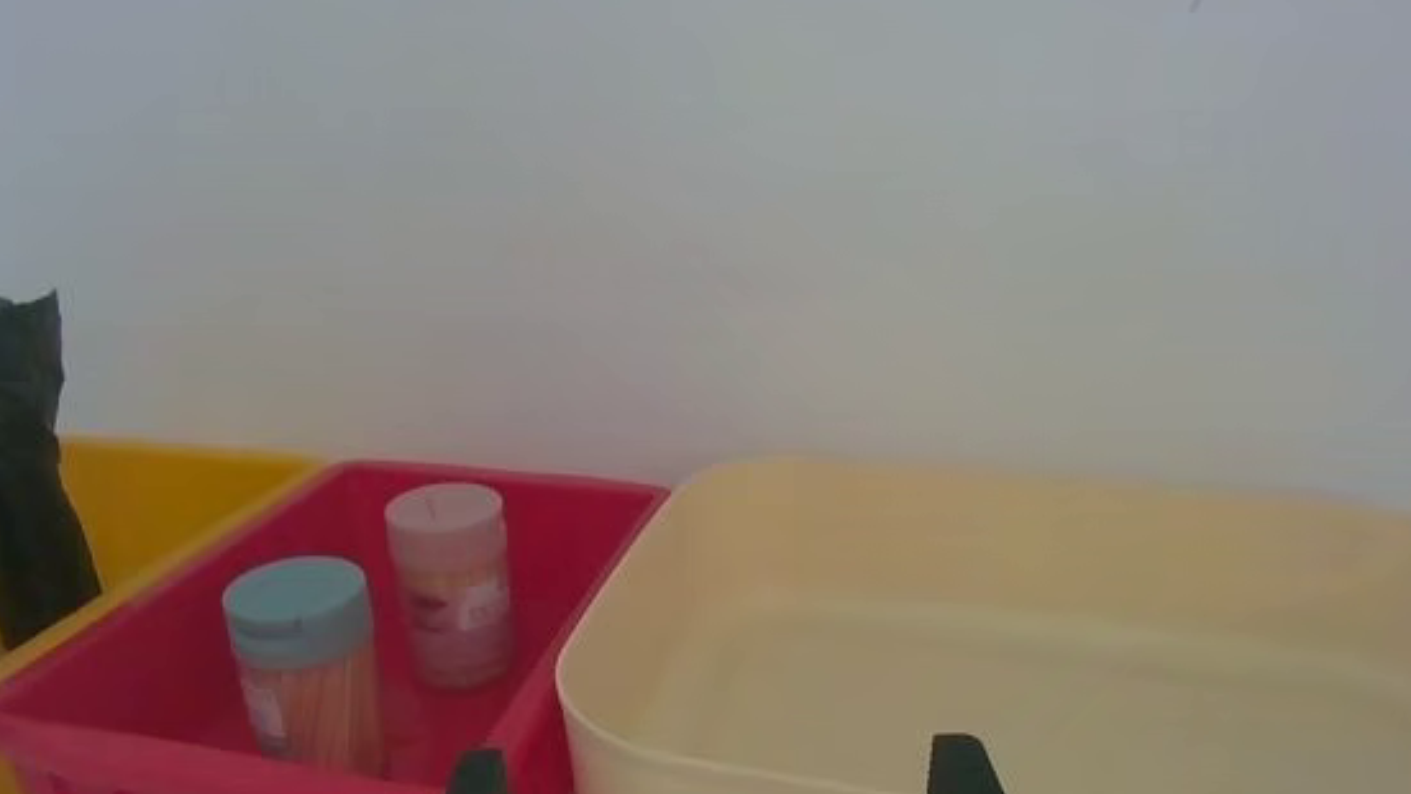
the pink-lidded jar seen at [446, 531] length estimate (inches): 3.4
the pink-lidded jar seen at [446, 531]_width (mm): 42
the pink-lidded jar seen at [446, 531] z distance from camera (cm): 39.6
